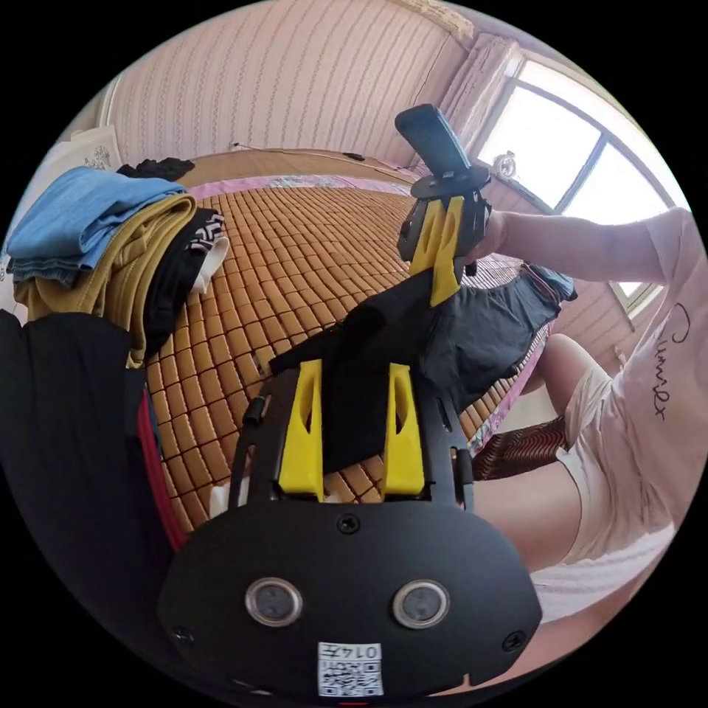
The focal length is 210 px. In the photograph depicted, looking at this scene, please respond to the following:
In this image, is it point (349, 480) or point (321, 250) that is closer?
point (349, 480)

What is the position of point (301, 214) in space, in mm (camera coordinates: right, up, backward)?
(-142, 380, -447)

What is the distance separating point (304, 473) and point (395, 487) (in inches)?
1.22

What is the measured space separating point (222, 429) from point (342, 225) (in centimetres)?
51.0

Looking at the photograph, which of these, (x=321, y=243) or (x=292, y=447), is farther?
(x=321, y=243)

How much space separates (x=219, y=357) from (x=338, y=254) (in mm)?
293

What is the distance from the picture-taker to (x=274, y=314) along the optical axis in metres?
0.275

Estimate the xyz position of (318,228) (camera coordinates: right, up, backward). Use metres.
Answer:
(-0.090, 0.312, -0.425)

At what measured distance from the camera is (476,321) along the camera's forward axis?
1.303ft

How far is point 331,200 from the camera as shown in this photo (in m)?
0.548

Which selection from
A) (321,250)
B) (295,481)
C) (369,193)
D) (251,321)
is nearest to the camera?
(295,481)

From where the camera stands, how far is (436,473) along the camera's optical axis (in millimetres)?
64

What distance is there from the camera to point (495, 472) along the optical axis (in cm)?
51.8

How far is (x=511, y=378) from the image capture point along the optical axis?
1.202 feet

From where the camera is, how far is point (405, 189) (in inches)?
35.29

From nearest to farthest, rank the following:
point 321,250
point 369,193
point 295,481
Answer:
point 295,481 → point 321,250 → point 369,193

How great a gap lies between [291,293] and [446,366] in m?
0.266

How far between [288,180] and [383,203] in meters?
0.379

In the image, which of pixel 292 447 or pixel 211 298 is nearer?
pixel 292 447

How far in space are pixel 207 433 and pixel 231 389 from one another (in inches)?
2.25

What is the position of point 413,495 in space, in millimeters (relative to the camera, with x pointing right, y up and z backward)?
(19, -45, -60)

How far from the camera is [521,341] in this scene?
0.427 meters

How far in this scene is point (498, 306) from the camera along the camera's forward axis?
453mm
